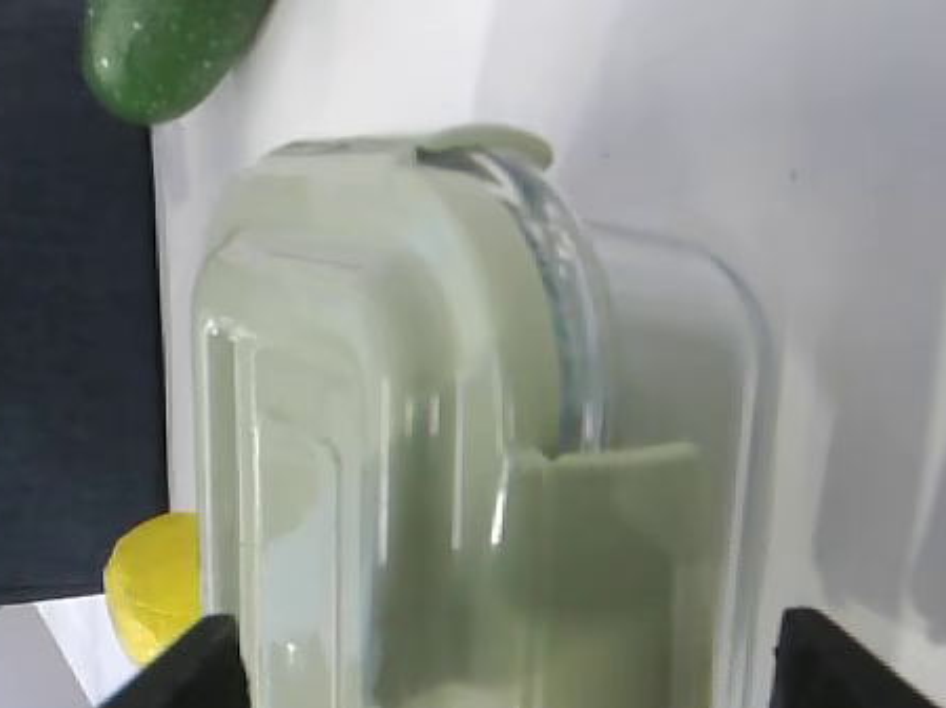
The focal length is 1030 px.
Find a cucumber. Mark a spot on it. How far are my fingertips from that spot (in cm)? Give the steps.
Where the fingertips would meet: pixel (503, 683), depth ≈ 12.1 cm
Cucumber: pixel (156, 53), depth ≈ 28.3 cm
Ahead = object depth - fingertip depth = 28.3 - 12.1 = 16.2 cm
Right of the fingertips ≈ -9.6 cm
Down from the fingertips ≈ -13.8 cm
Total distance = √(ahead² + right² + down²) = √(16.2² + (-9.6)² + (-13.8)²) = 23.3 cm
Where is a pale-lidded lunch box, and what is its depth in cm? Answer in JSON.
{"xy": [482, 408], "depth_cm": 10.3}
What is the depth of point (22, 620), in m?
1.295
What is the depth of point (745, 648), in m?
0.158
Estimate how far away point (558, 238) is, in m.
0.106
